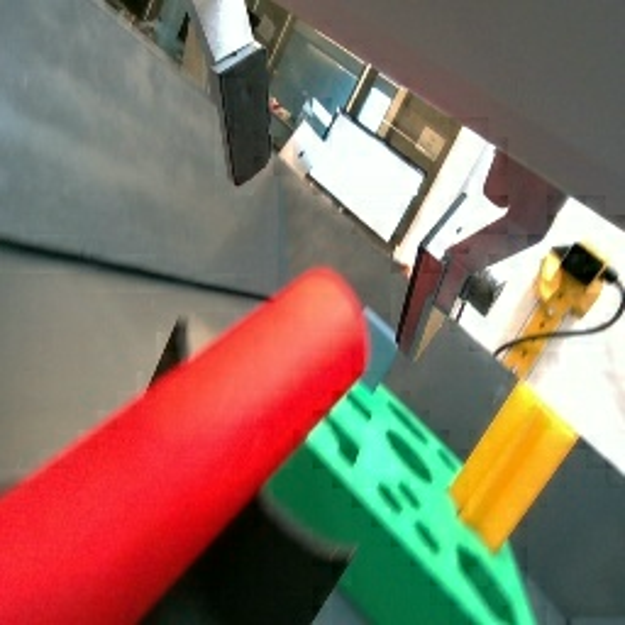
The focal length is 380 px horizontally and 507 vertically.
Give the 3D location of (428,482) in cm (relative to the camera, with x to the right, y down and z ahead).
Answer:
(11.6, 12.0, 35.7)

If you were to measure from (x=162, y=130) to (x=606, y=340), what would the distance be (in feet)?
2.050

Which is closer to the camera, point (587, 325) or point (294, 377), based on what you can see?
point (294, 377)

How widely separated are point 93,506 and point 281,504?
0.553 feet

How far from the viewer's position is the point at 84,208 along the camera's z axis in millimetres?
334

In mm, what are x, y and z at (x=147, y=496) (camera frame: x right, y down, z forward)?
(-49, 43, 116)

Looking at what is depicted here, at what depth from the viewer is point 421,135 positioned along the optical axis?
16.719ft

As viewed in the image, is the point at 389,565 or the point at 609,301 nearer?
the point at 389,565

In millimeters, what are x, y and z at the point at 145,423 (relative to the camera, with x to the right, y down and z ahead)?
(-53, 28, 127)

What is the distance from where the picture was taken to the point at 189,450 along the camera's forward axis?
0.414 ft

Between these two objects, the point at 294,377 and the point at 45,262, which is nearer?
the point at 294,377

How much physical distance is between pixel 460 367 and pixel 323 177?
236.0 cm

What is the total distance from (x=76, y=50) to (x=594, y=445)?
70.9cm

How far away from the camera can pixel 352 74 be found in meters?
5.255

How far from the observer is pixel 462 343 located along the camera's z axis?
549 mm

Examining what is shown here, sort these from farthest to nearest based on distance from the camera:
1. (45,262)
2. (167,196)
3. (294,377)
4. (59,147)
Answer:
(167,196)
(59,147)
(45,262)
(294,377)

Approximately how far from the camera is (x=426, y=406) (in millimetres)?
549

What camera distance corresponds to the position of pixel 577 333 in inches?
20.36

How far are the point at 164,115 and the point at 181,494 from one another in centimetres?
40.7

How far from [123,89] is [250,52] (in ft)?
1.054

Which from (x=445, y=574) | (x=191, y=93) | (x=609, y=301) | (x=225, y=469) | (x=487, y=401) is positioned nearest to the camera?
(x=225, y=469)

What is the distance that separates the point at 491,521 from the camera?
31.8 cm

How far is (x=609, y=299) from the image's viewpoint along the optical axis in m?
0.575
